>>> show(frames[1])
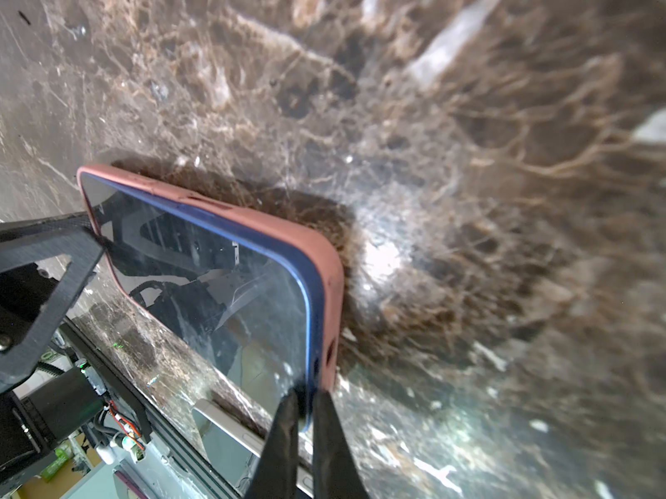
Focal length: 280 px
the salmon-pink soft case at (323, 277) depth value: 3 inches
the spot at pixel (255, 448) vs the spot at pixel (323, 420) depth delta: 3 inches
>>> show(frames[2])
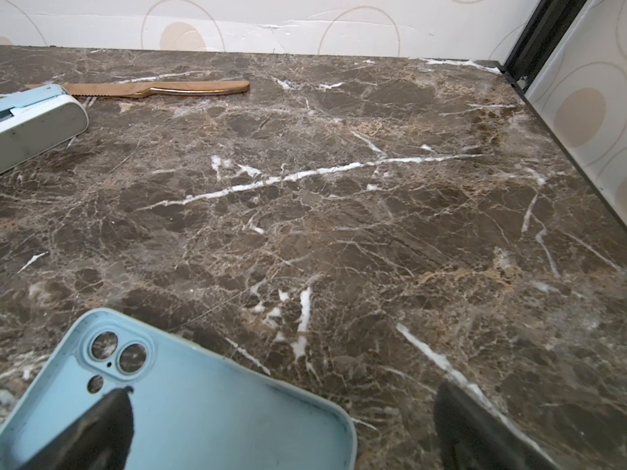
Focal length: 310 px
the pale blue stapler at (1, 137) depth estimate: 8 inches
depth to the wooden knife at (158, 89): 11 inches
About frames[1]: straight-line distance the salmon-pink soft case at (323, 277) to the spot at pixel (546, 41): 2 inches
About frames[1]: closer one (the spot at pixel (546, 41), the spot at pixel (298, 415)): The spot at pixel (546, 41)
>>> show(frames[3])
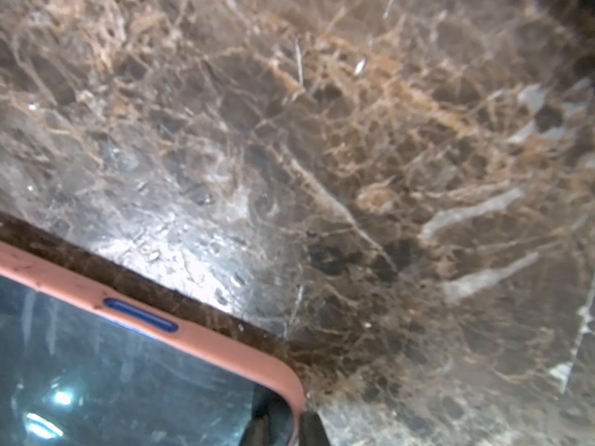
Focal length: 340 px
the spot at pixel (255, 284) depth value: 4 inches
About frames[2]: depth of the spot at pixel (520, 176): 10 inches
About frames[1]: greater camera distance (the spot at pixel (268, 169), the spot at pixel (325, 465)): The spot at pixel (268, 169)
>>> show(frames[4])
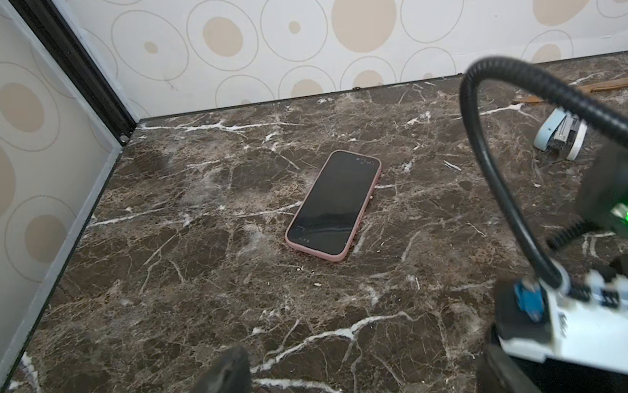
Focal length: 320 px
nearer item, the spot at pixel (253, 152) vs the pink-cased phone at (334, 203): The pink-cased phone at (334, 203)
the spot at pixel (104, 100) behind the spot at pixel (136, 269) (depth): 6 inches
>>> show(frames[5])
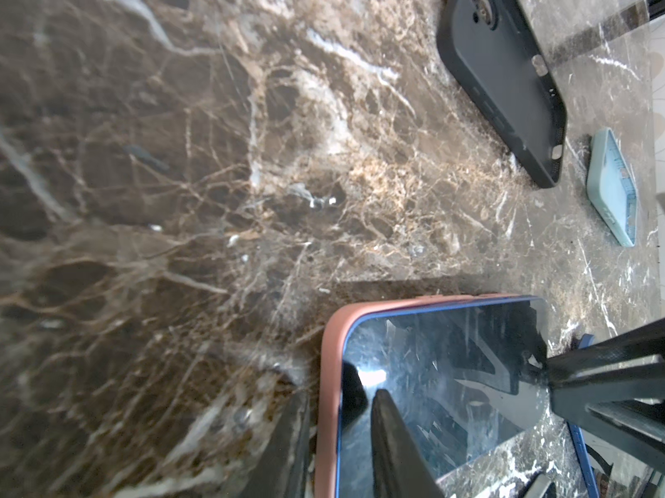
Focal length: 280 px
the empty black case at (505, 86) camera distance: 7 inches
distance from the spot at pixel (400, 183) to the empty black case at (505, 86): 5 inches
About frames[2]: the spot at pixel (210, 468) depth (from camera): 5 inches
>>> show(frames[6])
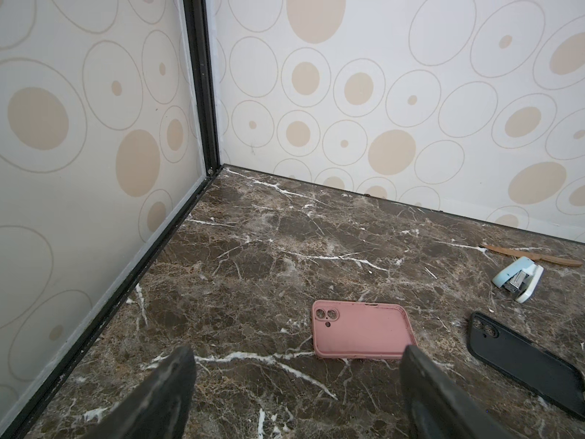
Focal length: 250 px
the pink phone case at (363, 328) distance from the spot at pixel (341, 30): 19 inches
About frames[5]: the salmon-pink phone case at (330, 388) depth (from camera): 4 inches
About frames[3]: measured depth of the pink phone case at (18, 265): 3 inches
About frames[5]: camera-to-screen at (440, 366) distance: 5 inches
